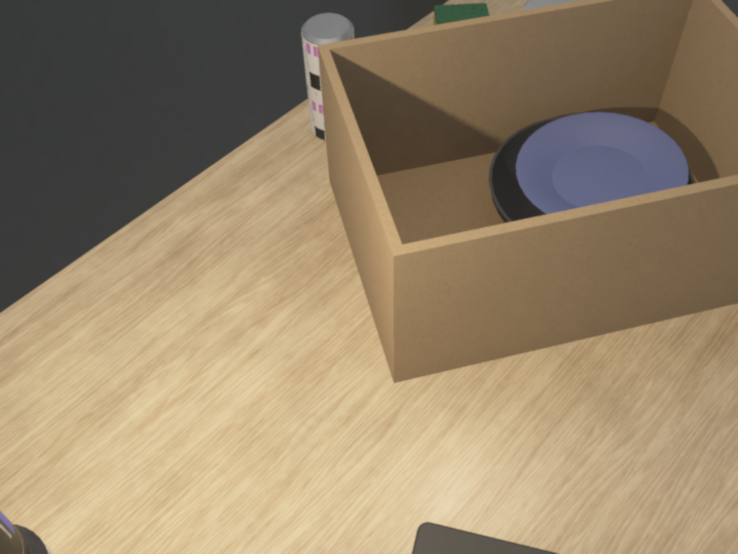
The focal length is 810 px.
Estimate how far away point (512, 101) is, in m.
0.832
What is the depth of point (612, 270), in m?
0.656
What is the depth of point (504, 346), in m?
0.705
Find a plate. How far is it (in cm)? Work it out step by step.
Pixel: (597, 161)
Opposite edges: (517, 173), (673, 140)
Apparent span = √((673 - 517)² + (173 - 140)²) = 159 px
Physical span ≈ 15.7 cm
Depth = focal length · physical span / apparent span = 810 · 15.7 / 159 = 80.0 cm
